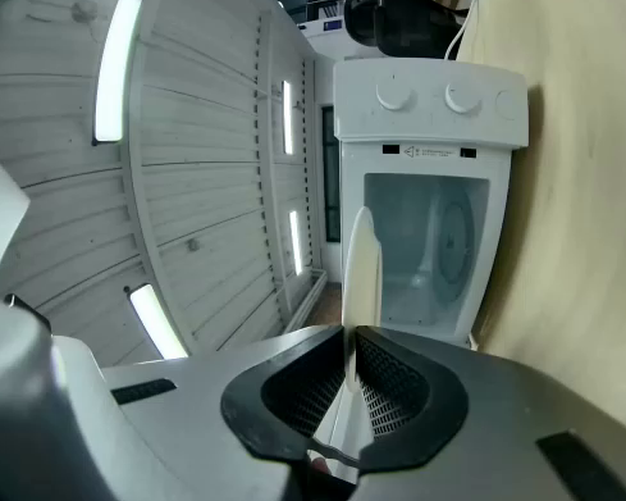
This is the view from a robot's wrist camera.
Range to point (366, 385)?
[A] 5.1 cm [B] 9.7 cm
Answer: B
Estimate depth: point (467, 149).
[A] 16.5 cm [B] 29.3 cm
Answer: A
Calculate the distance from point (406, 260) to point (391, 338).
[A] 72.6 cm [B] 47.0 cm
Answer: B
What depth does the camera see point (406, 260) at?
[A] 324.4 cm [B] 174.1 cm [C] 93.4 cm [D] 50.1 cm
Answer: D
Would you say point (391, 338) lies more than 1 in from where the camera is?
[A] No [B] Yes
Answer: B
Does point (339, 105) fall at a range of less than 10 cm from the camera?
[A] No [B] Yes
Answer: A
